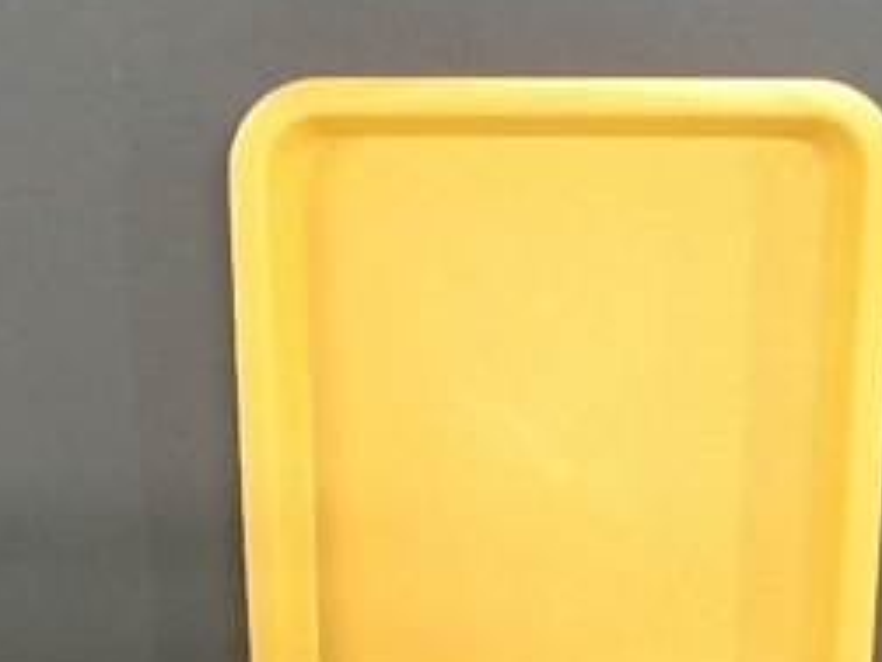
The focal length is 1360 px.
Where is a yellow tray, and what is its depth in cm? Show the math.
Location: (565, 323)
Endpoints: (244, 463), (880, 468)
Apparent size = √((880 − 244)² + (468 − 463)²) = 636 px
Physical size ≈ 26.3 cm
Distance from the camera = focal length × physical size / apparent size = 1360 × 26.3 / 636 = 56.2 cm
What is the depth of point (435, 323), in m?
0.573
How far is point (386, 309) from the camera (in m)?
0.572
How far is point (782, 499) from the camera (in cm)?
58.6
